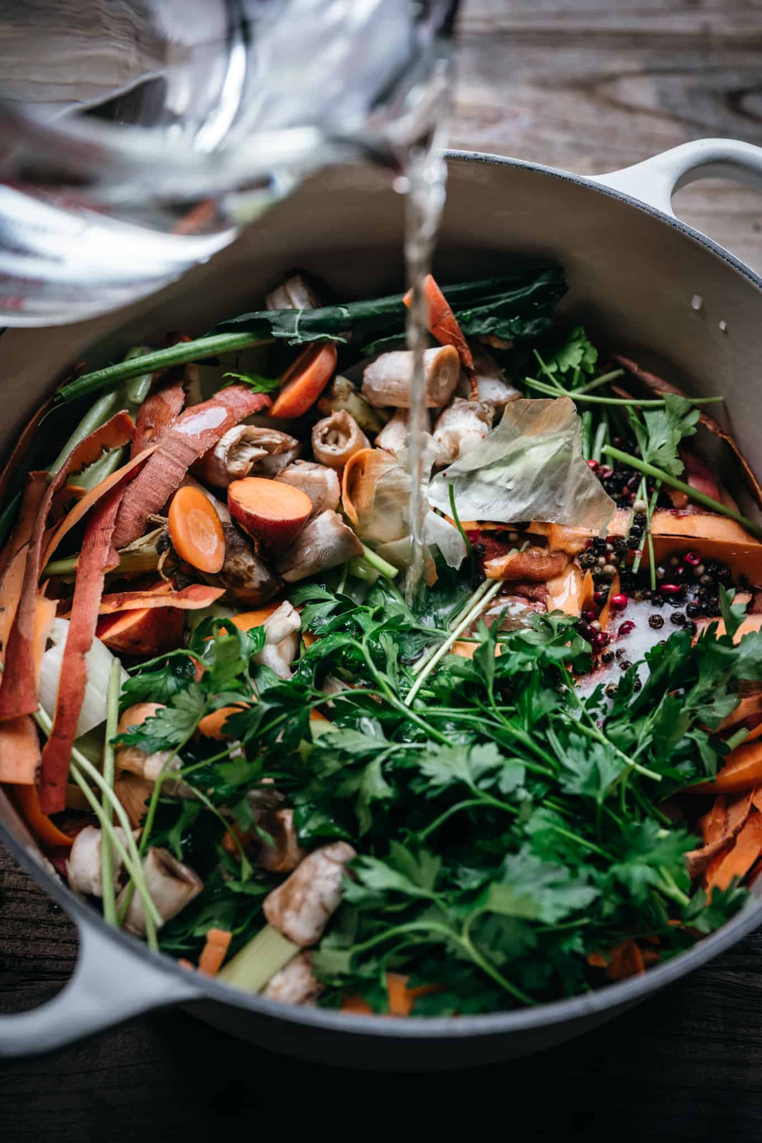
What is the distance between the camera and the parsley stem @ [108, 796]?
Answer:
38.9 centimeters
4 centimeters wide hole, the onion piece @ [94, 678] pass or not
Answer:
Yes
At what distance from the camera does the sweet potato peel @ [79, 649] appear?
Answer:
40.9 centimeters
